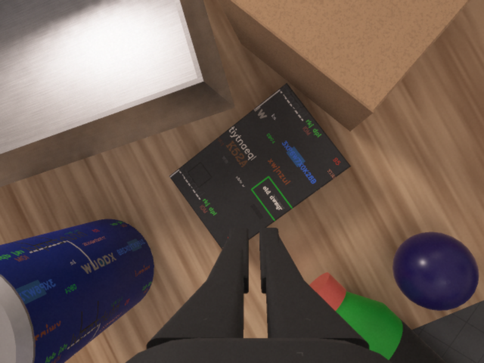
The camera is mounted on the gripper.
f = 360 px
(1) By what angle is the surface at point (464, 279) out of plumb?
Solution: Roughly 67°
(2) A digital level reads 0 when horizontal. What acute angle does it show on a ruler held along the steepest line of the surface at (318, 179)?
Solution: Roughly 0°
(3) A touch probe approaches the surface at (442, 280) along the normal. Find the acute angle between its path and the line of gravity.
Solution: Roughly 8°
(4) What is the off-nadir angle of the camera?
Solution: Roughly 10°
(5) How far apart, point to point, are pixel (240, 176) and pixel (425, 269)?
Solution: Roughly 111 mm
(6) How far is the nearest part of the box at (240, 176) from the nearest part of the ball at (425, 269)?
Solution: Roughly 53 mm
